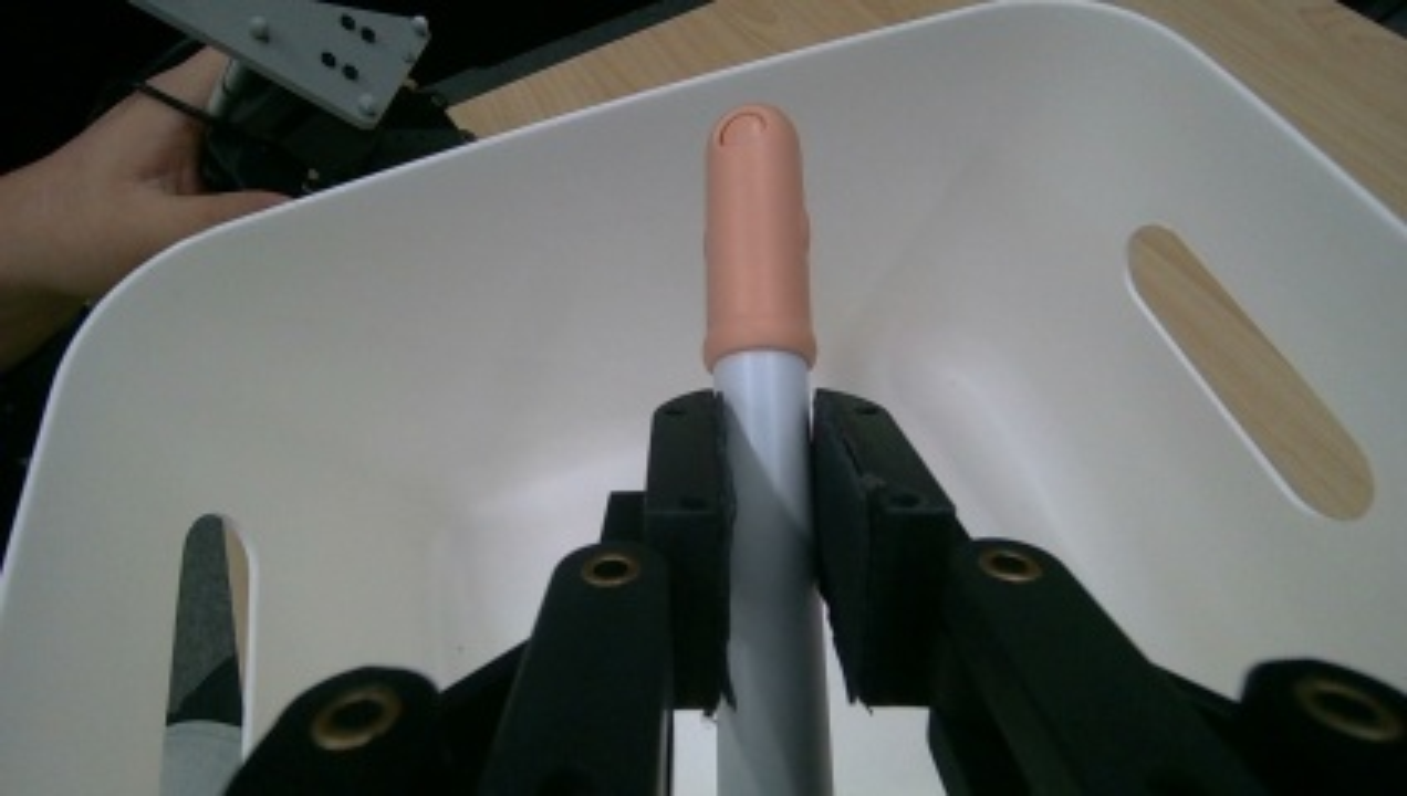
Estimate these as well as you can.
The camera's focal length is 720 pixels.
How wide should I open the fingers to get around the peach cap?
around 1.7 centimetres
